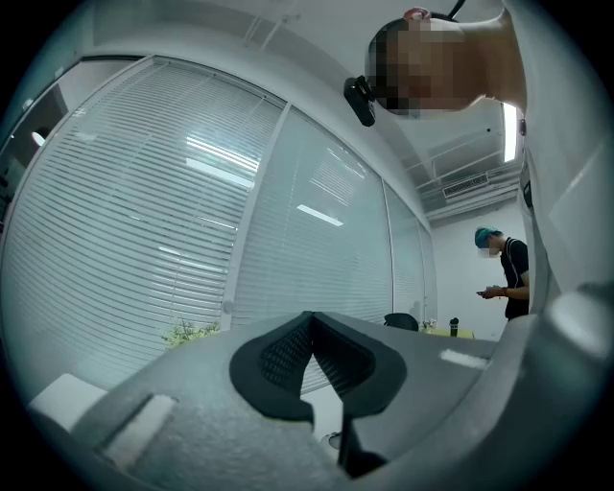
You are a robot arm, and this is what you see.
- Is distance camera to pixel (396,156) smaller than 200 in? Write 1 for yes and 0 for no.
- 1
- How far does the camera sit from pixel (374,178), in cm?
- Around 125.9 cm
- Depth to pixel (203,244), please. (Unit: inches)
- Around 15.6 in
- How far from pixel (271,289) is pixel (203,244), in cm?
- Around 27.0 cm
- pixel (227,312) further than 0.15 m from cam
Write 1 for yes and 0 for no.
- 1
